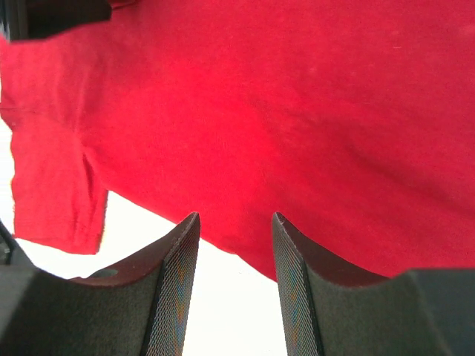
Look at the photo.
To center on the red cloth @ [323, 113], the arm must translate right.
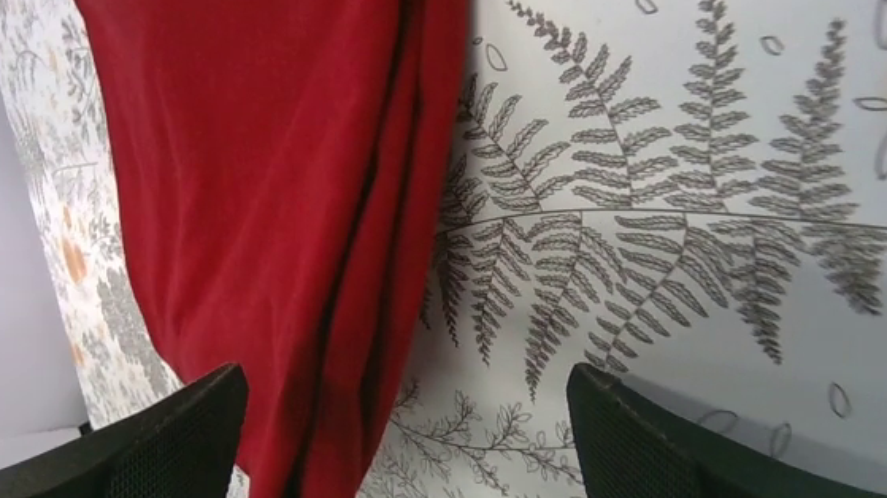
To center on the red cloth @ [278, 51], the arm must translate left.
